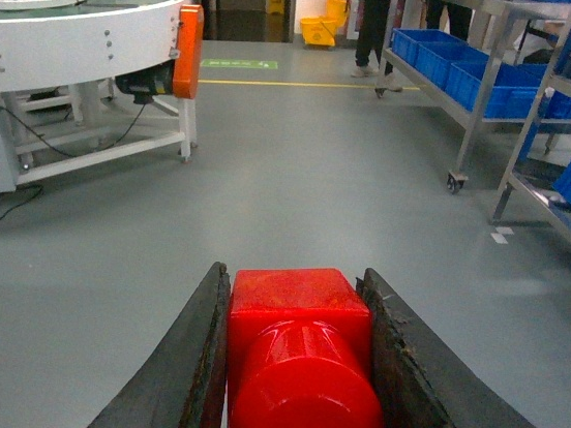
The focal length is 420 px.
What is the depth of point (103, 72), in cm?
163.5
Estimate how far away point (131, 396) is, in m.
0.064
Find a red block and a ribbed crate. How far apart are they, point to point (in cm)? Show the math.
Red block: pixel (300, 324), depth ~ 8.4 cm
Ribbed crate: pixel (514, 91), depth ~ 188.5 cm
Gap in the image plane ~ 129.0 cm
Depth gap = 188.5 - 8.4 = 180.1 cm
Distance = sqrt(gap in the image plane**2 + depth gap**2) = sqrt(129.0**2 + 180.1**2) = 221.5 cm
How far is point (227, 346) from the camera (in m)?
0.087
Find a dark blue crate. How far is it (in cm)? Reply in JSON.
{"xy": [436, 56], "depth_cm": 238.9}
